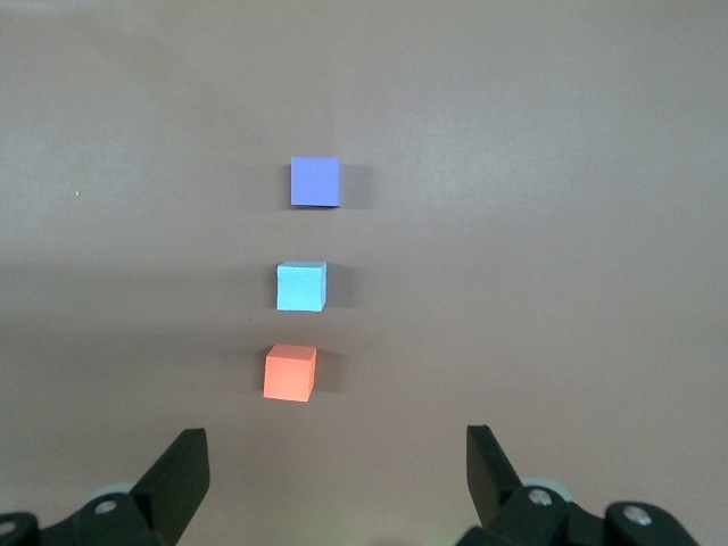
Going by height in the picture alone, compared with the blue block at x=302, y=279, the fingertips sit lower.
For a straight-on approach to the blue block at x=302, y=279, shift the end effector 7.0 cm left and 0.6 cm up.
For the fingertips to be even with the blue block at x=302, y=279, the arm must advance 41.5 cm.
